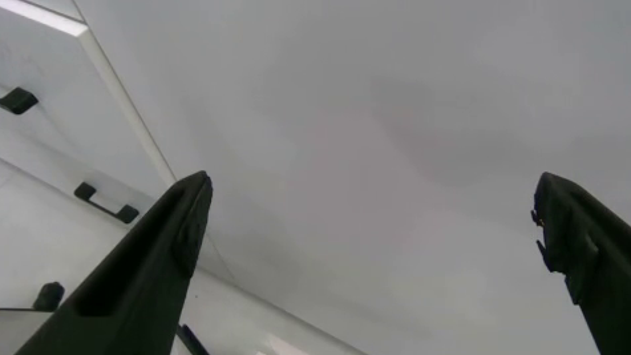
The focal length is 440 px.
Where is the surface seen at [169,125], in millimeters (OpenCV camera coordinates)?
(-112, -40, 348)

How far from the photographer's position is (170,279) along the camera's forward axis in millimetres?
93

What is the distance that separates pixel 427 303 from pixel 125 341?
0.297 m

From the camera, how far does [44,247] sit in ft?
2.505

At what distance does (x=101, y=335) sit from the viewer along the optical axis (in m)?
0.071

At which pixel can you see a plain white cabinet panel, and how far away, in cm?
(429, 116), 19.5 cm

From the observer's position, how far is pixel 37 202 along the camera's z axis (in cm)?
81.2

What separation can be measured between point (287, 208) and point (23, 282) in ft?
2.024

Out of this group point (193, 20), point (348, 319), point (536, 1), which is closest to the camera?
point (536, 1)

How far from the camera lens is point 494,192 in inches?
8.13

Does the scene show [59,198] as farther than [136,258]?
Yes

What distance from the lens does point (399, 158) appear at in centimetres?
22.6

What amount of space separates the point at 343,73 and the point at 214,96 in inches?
4.17

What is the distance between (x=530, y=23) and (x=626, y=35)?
0.029m

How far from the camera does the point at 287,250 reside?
1.328ft

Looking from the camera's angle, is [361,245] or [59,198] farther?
[59,198]

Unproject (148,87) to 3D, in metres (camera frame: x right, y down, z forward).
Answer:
(-0.117, -0.063, 0.318)

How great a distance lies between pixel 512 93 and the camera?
16.5 centimetres
